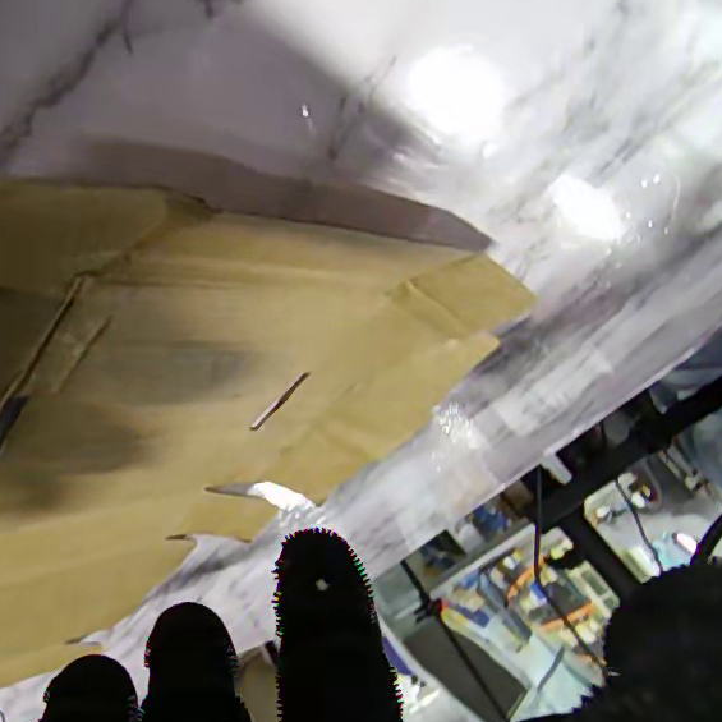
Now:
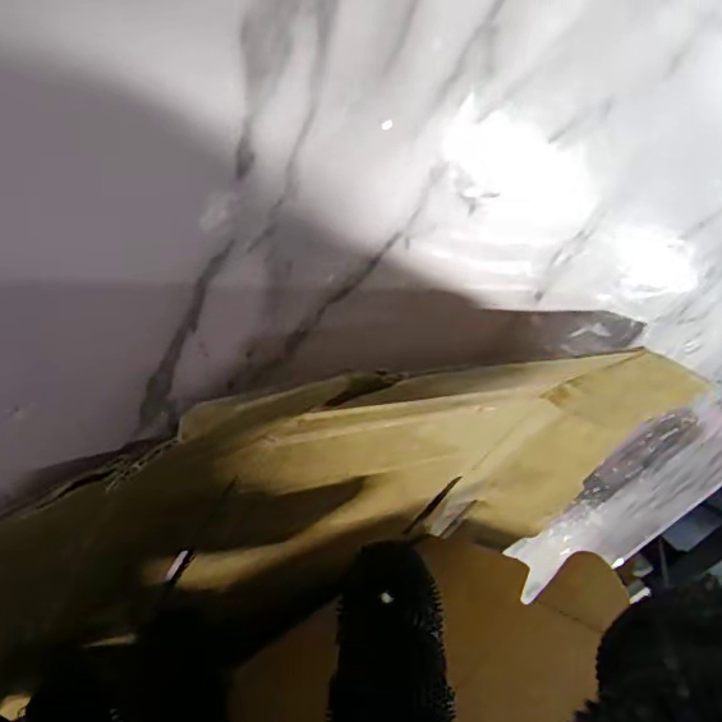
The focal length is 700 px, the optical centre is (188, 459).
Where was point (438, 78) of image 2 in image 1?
out of view
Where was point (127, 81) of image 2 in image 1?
out of view
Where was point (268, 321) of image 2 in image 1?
out of view
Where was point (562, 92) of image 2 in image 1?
out of view
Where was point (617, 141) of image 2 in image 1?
out of view
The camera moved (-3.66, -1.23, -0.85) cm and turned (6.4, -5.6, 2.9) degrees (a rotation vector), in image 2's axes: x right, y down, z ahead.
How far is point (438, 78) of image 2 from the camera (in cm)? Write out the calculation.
Same point in image 1: out of view, so can't triangulate
Estimated depth ≈ 9.0 cm
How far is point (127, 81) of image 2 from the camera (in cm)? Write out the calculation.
Same point in image 1: out of view, so can't triangulate
Estimated depth ≈ 6.9 cm
